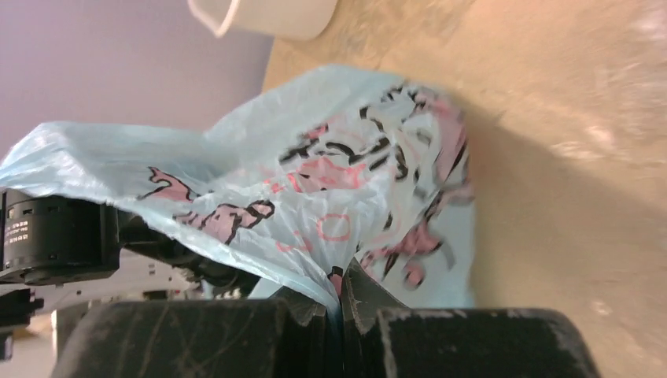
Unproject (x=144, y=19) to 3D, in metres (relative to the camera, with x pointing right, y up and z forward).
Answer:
(-0.333, 0.297, 0.575)

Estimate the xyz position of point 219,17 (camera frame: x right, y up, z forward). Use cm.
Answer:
(-17.8, 26.1, 50.3)

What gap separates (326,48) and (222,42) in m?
0.277

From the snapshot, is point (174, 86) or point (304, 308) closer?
point (304, 308)

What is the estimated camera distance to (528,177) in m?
0.274

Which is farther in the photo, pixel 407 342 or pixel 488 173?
pixel 488 173

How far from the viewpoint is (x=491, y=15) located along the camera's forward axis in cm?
29.5

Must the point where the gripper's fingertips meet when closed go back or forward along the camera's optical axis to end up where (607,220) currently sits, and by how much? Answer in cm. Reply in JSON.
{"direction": "forward", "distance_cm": 8.5}

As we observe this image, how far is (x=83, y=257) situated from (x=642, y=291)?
389 millimetres

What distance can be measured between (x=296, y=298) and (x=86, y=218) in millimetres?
258

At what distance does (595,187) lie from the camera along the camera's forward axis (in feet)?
0.781

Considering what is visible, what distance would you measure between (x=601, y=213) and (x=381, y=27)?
29.9 centimetres

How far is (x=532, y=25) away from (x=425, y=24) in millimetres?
114

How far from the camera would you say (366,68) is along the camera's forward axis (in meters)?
0.425

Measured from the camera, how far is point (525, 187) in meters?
0.277

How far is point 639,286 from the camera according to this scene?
221mm

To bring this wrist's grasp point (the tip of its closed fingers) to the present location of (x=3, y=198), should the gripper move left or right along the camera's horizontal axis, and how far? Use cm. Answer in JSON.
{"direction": "left", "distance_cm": 24.1}

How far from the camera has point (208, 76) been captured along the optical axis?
684 millimetres

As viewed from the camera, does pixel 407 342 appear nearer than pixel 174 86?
Yes

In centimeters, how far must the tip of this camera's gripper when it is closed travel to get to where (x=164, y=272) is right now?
44.5

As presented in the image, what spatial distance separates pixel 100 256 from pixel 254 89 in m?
0.556

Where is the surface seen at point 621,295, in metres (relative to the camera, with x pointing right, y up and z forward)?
(0.190, -0.069, 0.228)

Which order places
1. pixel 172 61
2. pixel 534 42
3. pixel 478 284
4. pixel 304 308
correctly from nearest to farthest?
pixel 304 308 < pixel 534 42 < pixel 478 284 < pixel 172 61

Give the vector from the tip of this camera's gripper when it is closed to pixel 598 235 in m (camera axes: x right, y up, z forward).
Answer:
(0.184, -0.003, 0.089)

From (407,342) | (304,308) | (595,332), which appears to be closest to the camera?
(407,342)

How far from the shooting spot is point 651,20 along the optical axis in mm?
212

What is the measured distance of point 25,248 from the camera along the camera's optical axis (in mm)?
230
